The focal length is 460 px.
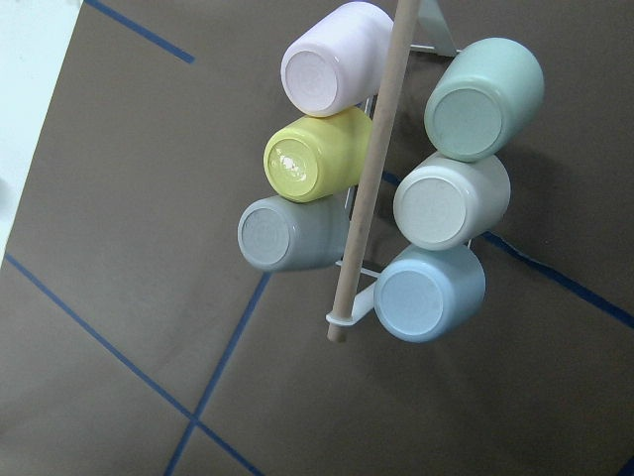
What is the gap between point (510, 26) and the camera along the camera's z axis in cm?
41.7

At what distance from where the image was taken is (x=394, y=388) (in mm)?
497

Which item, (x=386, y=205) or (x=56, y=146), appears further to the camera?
(x=56, y=146)

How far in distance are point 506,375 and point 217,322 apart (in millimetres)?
337

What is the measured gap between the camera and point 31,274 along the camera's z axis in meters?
0.70

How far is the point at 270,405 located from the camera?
0.56 m

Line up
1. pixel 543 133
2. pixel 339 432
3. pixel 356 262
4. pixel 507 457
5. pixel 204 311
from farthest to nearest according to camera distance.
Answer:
pixel 204 311
pixel 339 432
pixel 507 457
pixel 543 133
pixel 356 262

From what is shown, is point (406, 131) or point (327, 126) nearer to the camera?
point (327, 126)

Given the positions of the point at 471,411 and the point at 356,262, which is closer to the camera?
the point at 356,262

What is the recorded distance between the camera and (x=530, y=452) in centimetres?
45.0

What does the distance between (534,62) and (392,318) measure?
0.657ft

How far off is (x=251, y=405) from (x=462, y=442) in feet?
0.82

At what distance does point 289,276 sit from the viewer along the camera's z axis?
20.90 inches

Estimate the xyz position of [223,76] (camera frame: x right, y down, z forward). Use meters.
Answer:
(-0.109, -0.190, 0.535)

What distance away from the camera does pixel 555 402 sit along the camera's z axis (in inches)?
17.17

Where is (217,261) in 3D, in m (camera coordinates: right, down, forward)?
(-0.123, 0.025, 0.567)

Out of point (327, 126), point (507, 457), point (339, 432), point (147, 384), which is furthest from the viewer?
point (147, 384)

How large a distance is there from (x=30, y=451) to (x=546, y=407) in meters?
0.78

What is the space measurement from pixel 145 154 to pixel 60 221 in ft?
0.61

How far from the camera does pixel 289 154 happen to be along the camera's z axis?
34.0cm

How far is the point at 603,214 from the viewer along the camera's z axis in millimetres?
405

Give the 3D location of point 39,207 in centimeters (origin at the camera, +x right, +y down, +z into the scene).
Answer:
(-40.9, -4.8, 67.5)

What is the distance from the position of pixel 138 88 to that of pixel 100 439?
50.7 cm
